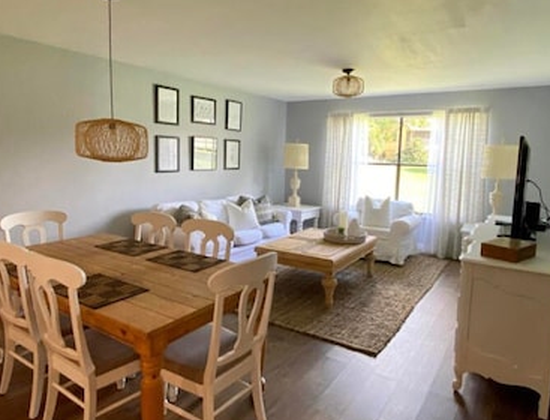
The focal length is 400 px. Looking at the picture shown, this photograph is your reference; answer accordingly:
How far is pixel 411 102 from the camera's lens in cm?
579

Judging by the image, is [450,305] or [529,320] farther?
[450,305]

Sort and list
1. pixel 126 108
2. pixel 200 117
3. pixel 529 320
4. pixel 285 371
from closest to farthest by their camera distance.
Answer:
pixel 529 320 < pixel 285 371 < pixel 126 108 < pixel 200 117

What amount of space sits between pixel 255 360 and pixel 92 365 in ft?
2.51

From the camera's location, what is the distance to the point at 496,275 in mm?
2239

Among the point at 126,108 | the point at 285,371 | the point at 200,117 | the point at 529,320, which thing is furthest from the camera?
the point at 200,117

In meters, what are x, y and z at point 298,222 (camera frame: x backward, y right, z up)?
(-6.27, 0.38, -0.20)

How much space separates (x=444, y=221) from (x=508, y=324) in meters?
3.59

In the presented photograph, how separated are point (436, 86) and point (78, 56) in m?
4.15

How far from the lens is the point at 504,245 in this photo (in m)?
2.35

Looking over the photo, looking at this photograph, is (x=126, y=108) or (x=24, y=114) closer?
(x=24, y=114)

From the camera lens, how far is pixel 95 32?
10.3ft

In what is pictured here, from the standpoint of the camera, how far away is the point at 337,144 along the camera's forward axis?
649 centimetres

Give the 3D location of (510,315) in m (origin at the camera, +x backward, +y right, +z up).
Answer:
(-2.23, 1.33, -0.59)

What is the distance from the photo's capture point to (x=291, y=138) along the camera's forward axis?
23.0 ft

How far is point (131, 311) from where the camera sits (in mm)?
1773

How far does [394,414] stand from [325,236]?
7.95 feet

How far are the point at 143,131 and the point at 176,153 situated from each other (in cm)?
237

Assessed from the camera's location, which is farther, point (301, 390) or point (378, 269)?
point (378, 269)

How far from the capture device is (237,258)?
4.38 meters

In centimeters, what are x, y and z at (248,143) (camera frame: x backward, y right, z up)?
(-618, -42, 104)

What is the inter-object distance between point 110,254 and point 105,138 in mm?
766

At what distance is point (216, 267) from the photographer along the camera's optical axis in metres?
2.41
